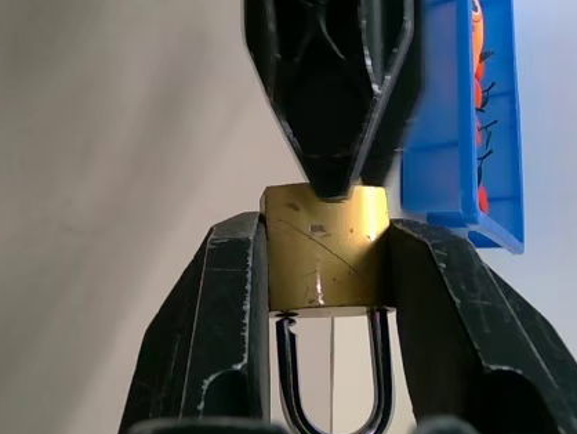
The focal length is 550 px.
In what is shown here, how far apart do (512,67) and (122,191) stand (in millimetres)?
566

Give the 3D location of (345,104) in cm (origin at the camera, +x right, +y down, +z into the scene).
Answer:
(1.0, -2.0, 9.6)

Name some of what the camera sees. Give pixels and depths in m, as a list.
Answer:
- brass padlock (327,246): 0.098 m

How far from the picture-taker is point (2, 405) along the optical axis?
146mm

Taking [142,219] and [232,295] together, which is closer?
[232,295]

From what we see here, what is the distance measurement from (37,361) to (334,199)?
0.360 ft

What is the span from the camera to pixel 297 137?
0.337 feet

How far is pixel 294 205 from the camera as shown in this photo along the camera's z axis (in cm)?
10.0

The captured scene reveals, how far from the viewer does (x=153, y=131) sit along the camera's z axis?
0.681ft

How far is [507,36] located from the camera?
0.640 meters

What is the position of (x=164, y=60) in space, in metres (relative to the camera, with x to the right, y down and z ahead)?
(-0.049, -0.063, 0.216)

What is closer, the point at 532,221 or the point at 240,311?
the point at 240,311

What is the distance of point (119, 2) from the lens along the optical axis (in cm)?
19.7

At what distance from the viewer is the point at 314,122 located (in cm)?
10.0

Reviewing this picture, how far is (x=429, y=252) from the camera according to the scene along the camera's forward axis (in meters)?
0.082

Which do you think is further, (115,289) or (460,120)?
(460,120)

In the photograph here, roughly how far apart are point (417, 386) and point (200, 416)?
3.6cm

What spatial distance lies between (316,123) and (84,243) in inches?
4.20
